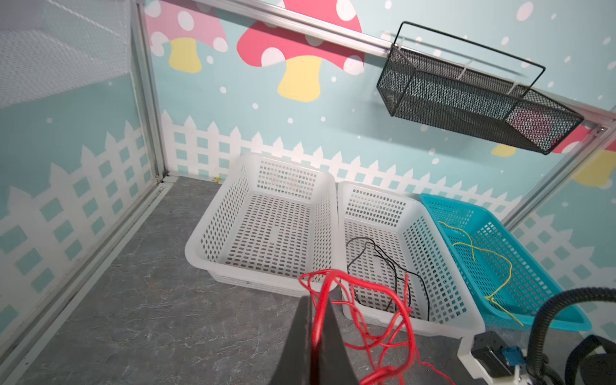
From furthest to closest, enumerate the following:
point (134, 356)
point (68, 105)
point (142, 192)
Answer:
point (142, 192)
point (68, 105)
point (134, 356)

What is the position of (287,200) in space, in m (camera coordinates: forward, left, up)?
(0.643, 0.071, -0.038)

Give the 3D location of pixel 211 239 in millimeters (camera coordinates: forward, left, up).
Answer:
(407, 188, -93)

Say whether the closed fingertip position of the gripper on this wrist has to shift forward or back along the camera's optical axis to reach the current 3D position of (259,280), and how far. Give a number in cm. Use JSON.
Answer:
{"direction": "forward", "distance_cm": 23.3}

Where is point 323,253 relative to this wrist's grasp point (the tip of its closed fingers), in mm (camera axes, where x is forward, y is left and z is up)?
(357, -26, -82)

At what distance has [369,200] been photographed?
629 millimetres

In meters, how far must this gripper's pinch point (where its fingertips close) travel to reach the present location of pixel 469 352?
0.281

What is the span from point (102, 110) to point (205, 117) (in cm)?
20.0

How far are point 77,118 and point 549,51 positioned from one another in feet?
3.298

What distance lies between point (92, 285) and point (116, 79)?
1.220ft

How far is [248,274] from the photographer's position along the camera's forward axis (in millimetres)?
332

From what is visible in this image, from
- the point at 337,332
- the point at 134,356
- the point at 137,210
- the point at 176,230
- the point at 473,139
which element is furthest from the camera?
the point at 473,139

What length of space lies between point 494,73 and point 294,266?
66.1cm

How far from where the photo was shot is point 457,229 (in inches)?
29.07

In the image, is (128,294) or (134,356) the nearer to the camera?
(134,356)

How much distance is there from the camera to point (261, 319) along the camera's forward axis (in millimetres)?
387

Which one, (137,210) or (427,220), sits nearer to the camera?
(137,210)

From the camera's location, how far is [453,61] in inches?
20.61

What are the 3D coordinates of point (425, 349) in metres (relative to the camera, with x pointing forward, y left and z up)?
(0.421, -0.224, -0.299)

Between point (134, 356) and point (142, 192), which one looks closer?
point (134, 356)

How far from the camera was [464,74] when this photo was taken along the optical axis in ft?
1.638

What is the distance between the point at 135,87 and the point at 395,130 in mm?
655

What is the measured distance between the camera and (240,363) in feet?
1.094

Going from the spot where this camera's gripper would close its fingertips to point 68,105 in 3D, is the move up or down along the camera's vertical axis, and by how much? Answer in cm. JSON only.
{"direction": "up", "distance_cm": 17.5}

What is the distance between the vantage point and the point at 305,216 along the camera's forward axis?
0.610 meters

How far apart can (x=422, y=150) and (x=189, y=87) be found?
657mm

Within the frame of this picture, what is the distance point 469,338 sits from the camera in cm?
27.2
